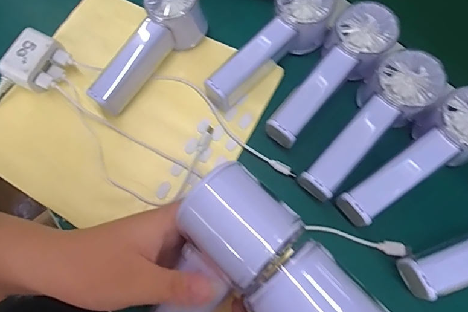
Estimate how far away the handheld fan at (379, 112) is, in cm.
31.8
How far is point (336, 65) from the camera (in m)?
0.319
